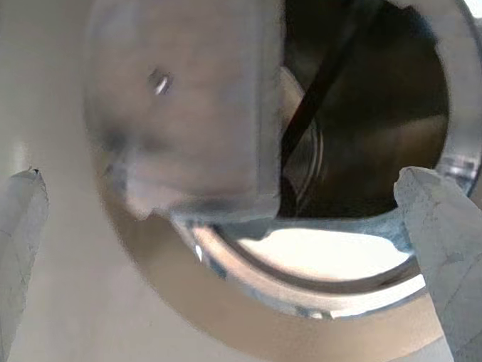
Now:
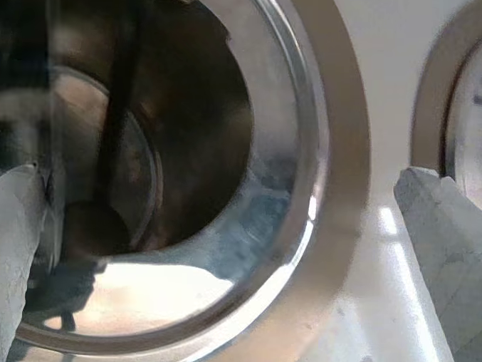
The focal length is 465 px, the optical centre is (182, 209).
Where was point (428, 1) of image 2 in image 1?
out of view
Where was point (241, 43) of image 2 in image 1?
[447, 44]
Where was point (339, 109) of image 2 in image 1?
out of view
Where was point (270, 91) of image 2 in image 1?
[467, 88]
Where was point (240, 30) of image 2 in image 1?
[447, 34]
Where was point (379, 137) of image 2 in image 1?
out of view
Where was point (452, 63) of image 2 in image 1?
out of view
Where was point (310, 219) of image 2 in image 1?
out of view
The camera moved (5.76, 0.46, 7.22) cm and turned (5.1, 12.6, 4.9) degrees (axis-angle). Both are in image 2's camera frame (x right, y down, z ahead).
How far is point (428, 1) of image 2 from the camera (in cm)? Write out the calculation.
In image 1: out of view, so can't triangulate
Estimated depth ≈ 32.0 cm
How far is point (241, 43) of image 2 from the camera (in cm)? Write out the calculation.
In image 1: (447, 44)
Lens distortion: small
Corrected for the turn = (447, 44) rotated by (-5.1, -12.6, -4.9) degrees = (309, 86)
Shift in x = 309 - 241 = 68 px
Pixels from centre = 309 - 182 = 127 px
Depth = (focal length * move right - pixels from centre * move ahead) / shift = (465 * 5.76 - 127 * 7.22) / 68 = (2678.4 - 916.94) / 68 = 1761.46 / 68 = 25.9 cm
